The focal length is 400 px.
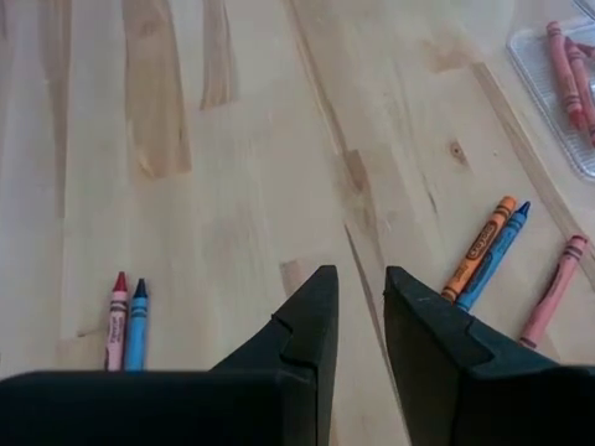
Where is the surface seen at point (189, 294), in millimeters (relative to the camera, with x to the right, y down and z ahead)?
(-62, 41, 240)

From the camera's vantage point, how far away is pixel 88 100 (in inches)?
12.35

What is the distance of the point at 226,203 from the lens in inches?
10.29

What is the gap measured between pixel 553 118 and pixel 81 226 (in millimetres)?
317

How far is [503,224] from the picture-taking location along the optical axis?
0.739 feet

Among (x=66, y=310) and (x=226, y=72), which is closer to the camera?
(x=66, y=310)

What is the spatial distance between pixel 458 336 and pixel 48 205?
28.8cm

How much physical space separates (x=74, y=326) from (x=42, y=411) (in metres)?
0.236

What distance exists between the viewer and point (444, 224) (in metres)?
0.235

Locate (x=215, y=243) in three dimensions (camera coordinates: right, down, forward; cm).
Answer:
(-5.0, 1.2, 25.1)

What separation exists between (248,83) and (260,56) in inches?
1.09

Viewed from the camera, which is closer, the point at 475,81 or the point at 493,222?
the point at 493,222

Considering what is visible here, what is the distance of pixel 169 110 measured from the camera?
30.0 cm

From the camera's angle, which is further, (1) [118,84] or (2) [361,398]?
(1) [118,84]

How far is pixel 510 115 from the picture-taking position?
26.0cm

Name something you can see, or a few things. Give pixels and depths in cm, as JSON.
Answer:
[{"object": "blue crayon", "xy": [496, 257], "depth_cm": 21.6}]

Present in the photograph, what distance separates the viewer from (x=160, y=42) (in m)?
0.330

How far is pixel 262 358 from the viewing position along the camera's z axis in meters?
0.062
